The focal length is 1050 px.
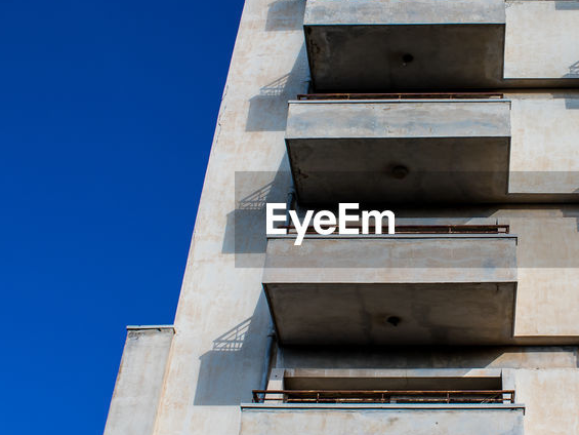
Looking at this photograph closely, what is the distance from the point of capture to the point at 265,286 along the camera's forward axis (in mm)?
16176

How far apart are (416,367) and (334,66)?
6.87 m

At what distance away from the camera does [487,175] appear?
1820cm

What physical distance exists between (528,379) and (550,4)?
9.42 m

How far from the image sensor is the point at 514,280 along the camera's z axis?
609 inches

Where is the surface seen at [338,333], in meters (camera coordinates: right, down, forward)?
(0.79, 1.86, 16.84)

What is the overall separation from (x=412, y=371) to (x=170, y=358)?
3904 millimetres

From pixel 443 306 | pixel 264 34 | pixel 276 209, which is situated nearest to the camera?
pixel 443 306

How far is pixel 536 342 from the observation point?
16477mm

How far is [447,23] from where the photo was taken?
64.6 feet

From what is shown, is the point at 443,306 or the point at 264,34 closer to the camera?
the point at 443,306

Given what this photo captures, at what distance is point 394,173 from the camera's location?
18531mm

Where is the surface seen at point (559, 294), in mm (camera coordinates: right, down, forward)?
(4430, 1281, 16947)

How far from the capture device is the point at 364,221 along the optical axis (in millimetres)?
17663

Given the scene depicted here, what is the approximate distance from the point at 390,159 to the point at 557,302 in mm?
3830

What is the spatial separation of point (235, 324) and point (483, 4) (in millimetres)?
7783

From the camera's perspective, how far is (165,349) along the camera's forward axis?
56.6ft

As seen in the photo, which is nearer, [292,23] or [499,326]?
[499,326]

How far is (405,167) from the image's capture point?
1838 centimetres

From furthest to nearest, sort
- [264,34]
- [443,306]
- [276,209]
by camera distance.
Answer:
[264,34], [276,209], [443,306]

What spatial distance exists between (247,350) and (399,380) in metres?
2.54

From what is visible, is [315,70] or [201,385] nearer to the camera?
[201,385]

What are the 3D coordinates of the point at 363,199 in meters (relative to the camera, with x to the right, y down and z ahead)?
(1.33, -0.32, 18.95)
